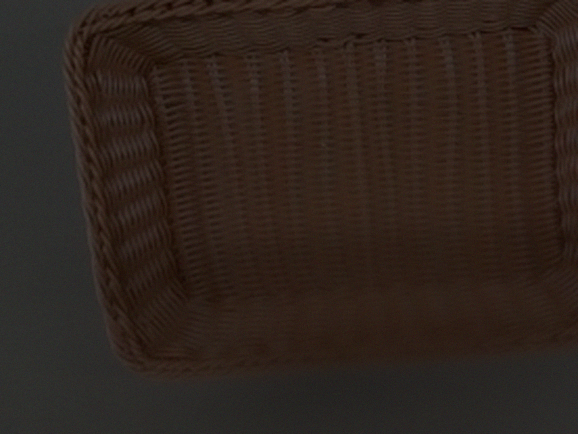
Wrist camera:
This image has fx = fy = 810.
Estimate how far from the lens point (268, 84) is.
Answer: 55.0 cm.
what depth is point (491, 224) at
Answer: 55.1 cm.
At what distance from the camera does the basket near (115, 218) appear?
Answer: 53.1 cm.
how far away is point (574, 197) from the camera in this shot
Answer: 52.3 cm.
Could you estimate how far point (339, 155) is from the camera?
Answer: 55.4 cm.
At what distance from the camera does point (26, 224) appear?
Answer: 59.7 cm.
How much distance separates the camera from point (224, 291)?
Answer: 58.4 cm.
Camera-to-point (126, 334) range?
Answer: 53.8 cm.
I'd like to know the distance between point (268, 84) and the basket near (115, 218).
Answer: 13.2 cm.
